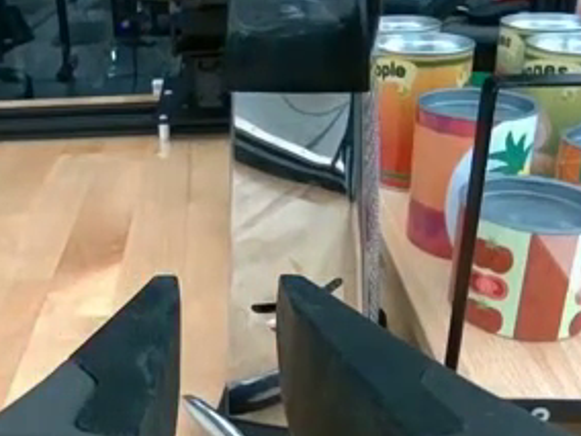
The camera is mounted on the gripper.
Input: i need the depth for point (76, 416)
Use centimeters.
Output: 6.0 cm
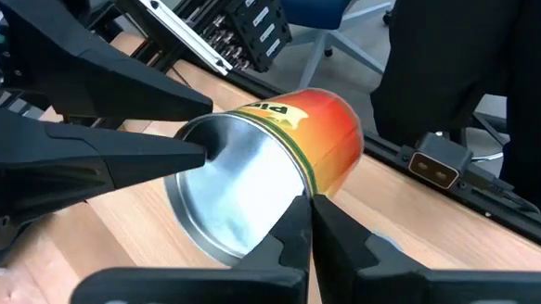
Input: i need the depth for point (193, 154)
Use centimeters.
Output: 11.6 cm
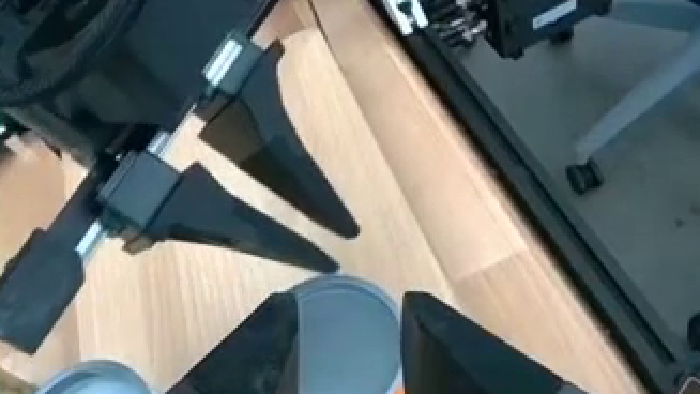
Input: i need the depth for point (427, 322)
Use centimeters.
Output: 9.4 cm
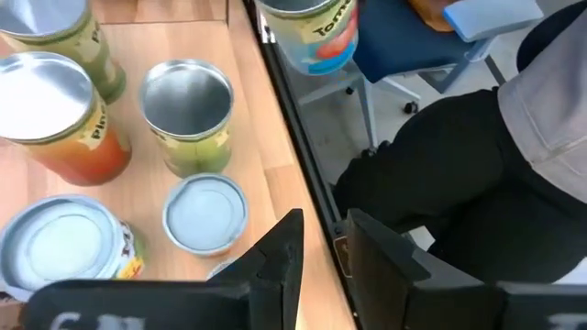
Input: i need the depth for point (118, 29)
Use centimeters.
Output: 33.4 cm
